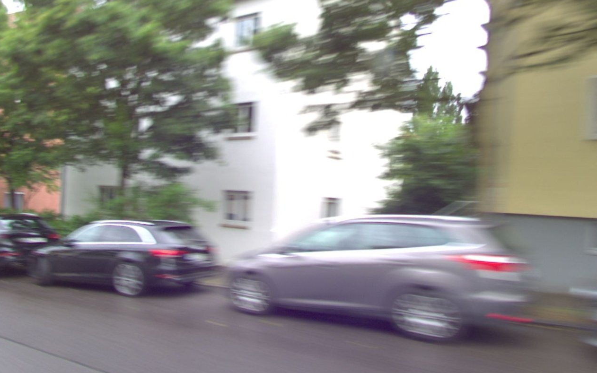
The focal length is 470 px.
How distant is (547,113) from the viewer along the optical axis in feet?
33.8

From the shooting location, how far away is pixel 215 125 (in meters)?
11.9

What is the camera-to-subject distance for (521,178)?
10487 mm

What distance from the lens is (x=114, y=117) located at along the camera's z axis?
42.1ft

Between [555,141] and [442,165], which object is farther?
[442,165]

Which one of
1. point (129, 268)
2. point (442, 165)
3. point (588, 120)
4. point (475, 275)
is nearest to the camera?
point (475, 275)

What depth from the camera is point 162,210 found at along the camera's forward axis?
1158cm

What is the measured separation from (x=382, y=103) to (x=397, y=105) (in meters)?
0.93

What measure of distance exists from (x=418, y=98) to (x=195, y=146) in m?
5.88

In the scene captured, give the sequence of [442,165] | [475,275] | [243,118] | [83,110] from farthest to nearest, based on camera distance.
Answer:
[442,165]
[83,110]
[243,118]
[475,275]

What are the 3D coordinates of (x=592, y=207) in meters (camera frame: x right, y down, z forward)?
(5.80, 0.41, 9.68)

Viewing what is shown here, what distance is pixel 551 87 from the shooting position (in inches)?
405

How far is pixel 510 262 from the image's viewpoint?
532cm

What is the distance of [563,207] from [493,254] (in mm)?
5667

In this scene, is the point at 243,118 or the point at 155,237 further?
the point at 243,118

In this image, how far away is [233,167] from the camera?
15.6m

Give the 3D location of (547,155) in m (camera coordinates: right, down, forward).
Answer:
(5.18, -0.61, 10.24)

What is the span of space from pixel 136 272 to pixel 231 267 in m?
2.45

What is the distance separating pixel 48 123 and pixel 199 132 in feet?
22.8

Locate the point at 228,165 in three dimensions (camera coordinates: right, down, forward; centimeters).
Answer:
(-236, -66, 1572)

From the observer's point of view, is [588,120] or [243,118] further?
[243,118]

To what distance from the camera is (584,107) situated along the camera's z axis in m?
9.90

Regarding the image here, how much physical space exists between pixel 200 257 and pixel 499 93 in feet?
24.5
